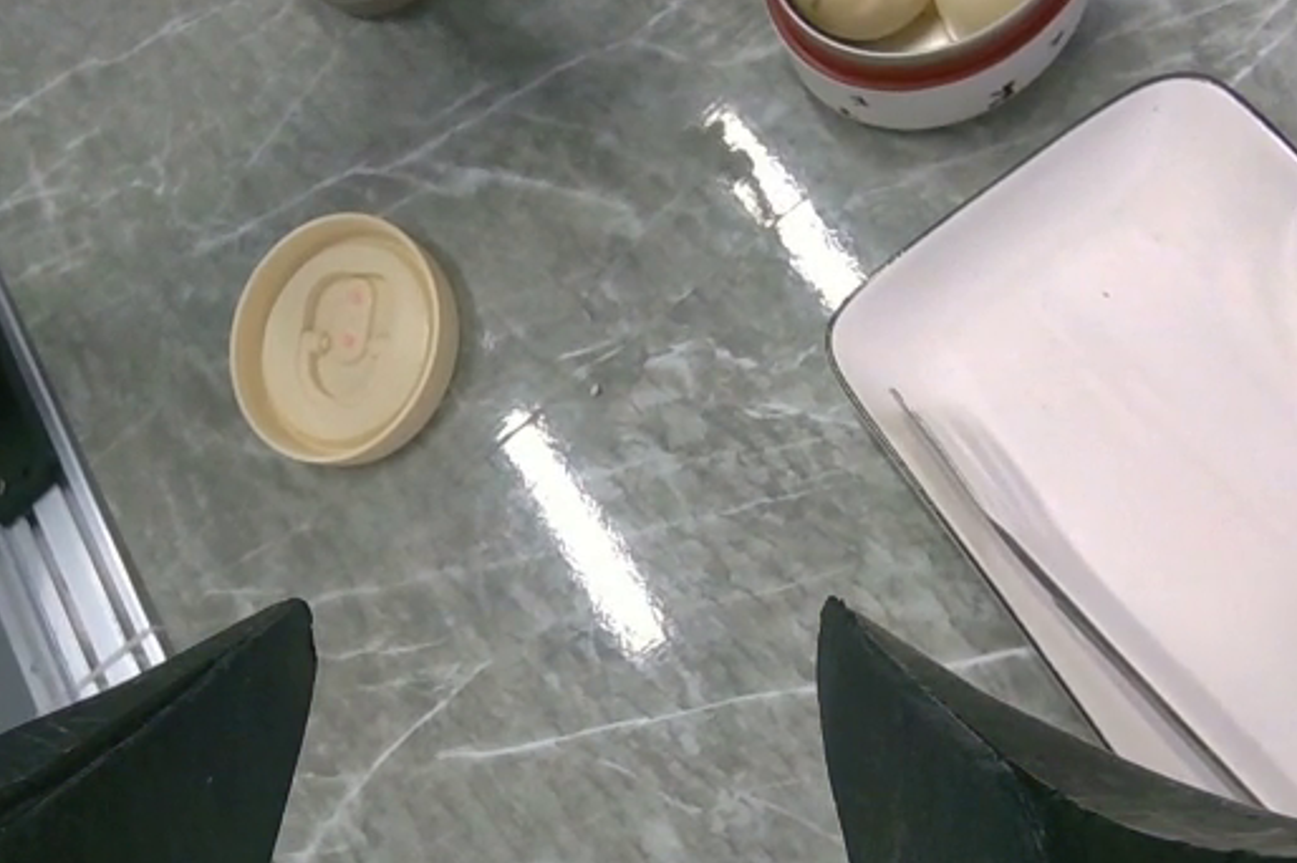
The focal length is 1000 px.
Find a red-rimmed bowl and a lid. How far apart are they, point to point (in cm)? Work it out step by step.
Red-rimmed bowl: at (919, 79), depth ≈ 34.1 cm
Lid: at (341, 357), depth ≈ 46.9 cm
Difference across the image ≈ 24.4 cm
Depth difference = 46.9 − 34.1 = 12.8 cm
Straight-line distance = √(difference across the image² + depth difference²) = √(24.4² + 12.8²) = 27.6 cm
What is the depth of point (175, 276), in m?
0.523
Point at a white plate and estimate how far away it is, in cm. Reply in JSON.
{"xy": [1126, 281], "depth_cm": 34.1}
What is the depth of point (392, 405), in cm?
45.1
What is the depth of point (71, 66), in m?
0.571
